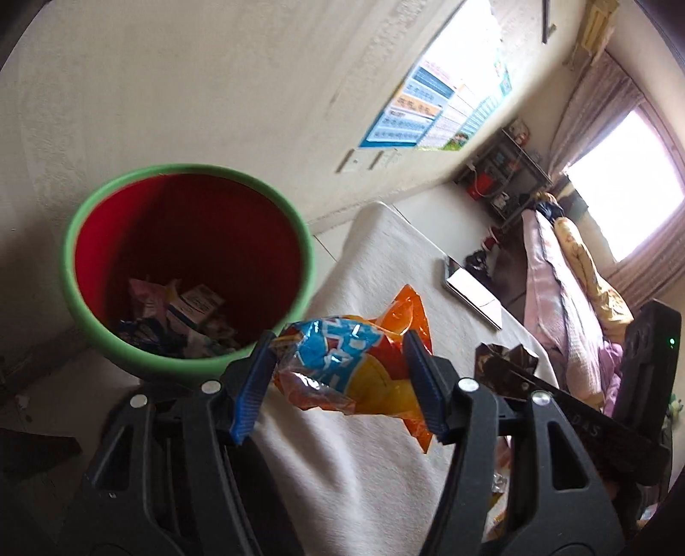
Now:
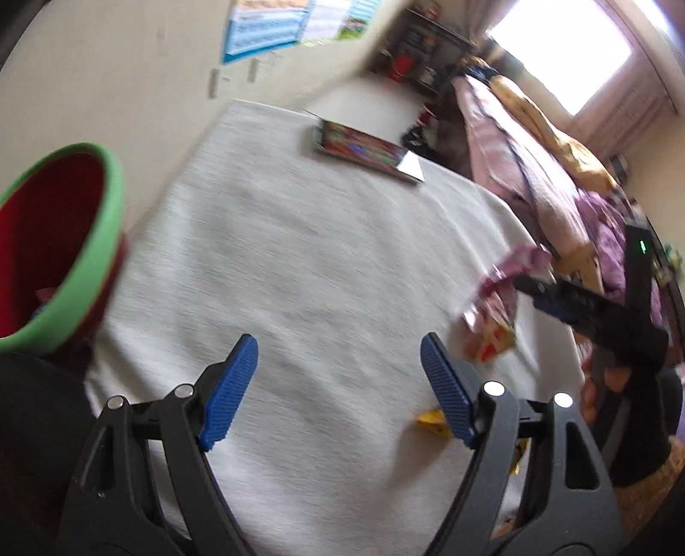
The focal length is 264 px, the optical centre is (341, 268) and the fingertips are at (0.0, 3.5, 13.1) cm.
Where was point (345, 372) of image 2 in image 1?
[437, 458]
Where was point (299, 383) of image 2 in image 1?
[411, 460]
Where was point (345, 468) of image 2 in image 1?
[418, 522]
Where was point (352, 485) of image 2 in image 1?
[417, 534]
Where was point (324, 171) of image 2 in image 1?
[446, 306]
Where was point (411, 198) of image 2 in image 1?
[491, 341]
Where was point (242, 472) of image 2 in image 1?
[360, 516]
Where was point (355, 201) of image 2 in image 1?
[461, 337]
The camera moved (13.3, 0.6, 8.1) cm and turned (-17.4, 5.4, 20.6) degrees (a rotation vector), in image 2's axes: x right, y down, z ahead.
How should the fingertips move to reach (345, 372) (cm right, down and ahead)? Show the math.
Match in image 1: (437, 458)
Lens distortion: too large to triangulate
Estimated depth ≈ 19.7 cm
Right of the camera ≈ 0.3 cm
Down from the camera ≈ 8.2 cm
From the fingertips = (right, down, depth) − fingertips = (0.3, 8.2, 19.7) − (0.0, 3.5, 13.1) = (0.3, 4.7, 6.6) cm
If I closed now, would that point be between the fingertips? no
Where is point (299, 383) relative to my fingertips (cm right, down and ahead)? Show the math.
Match in image 1: (411, 460)
Lens distortion: too large to triangulate
Estimated depth ≈ 18.1 cm
Right of the camera ≈ -3.1 cm
Down from the camera ≈ 8.5 cm
From the fingertips = (right, down, depth) − fingertips = (-3.1, 8.5, 18.1) − (0.0, 3.5, 13.1) = (-3.1, 5.0, 5.0) cm
If I closed now, would that point be between the fingertips? no
